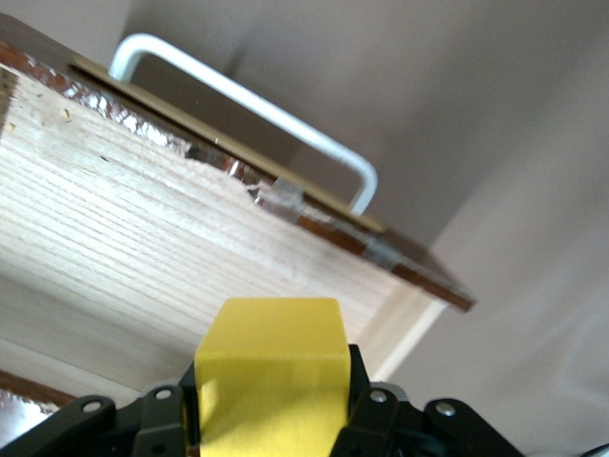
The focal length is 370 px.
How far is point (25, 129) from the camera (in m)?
0.237
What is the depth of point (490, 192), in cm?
37.4
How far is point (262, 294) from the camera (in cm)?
28.9
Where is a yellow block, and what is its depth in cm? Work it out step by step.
Position in the image: (273, 362)
Endpoints: (196, 377), (349, 377)
Size in pixels = 349 − 196 = 153 px
True size ≈ 4.9 cm
Depth = focal length × true size ÷ size in pixels = 370 × 4.9 ÷ 153 = 11.8 cm
